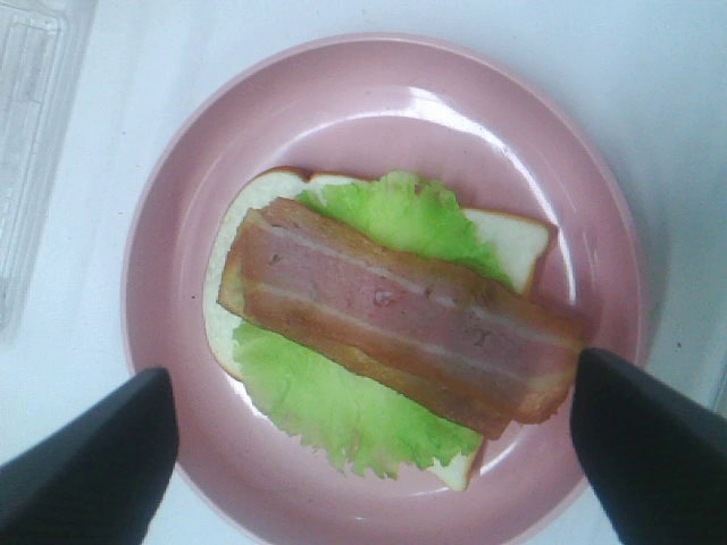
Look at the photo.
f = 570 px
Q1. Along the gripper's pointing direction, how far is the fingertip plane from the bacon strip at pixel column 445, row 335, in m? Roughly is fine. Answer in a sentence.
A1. Moving straight along its axis, the tool tip reaches the level of the bacon strip at pixel column 445, row 335 after 0.09 m.

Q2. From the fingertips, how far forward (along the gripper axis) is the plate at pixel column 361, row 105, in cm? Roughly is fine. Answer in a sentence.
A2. The forward offset of the plate at pixel column 361, row 105 from the gripper's fingertips along the gripper's axis is 15 cm.

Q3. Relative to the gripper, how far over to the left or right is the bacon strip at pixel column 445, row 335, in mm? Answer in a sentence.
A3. The side-to-side move that centers the gripper on the bacon strip at pixel column 445, row 335 is 33 mm right.

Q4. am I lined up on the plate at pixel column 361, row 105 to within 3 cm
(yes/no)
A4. No.

